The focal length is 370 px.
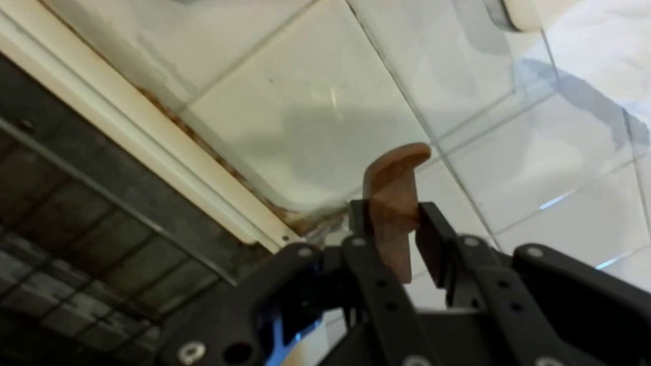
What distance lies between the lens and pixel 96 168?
0.636 ft

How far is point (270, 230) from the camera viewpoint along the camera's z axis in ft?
0.734

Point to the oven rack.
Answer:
(101, 275)

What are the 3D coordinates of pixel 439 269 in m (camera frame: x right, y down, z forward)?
(0.044, 0.033, 0.145)

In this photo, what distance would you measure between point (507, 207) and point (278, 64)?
19.9 cm

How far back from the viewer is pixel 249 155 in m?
0.227

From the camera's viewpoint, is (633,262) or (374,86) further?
(633,262)

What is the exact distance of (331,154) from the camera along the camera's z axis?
0.235 m

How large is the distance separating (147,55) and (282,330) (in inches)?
6.01

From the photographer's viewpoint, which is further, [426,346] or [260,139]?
[260,139]

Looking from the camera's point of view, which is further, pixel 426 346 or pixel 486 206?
pixel 486 206

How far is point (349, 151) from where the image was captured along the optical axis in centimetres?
23.5

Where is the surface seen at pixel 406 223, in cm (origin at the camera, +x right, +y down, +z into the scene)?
(3.5, 1.8, 16.6)

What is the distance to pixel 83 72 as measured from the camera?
163 millimetres

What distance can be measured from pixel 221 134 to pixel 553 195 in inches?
9.54

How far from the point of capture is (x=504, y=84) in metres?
0.222

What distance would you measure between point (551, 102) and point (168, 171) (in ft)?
0.755

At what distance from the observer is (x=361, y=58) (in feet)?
0.665
